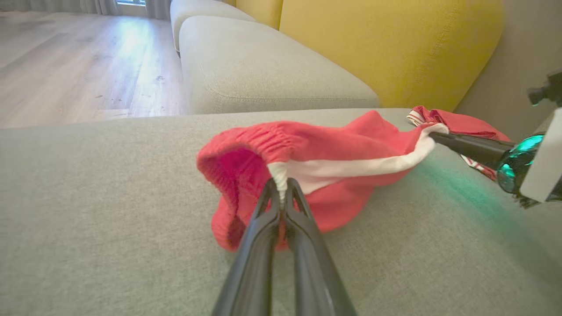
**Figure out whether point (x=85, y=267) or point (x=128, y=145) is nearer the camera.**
point (x=85, y=267)

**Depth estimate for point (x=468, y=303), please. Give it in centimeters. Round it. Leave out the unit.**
16

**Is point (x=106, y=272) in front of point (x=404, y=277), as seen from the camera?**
Yep.

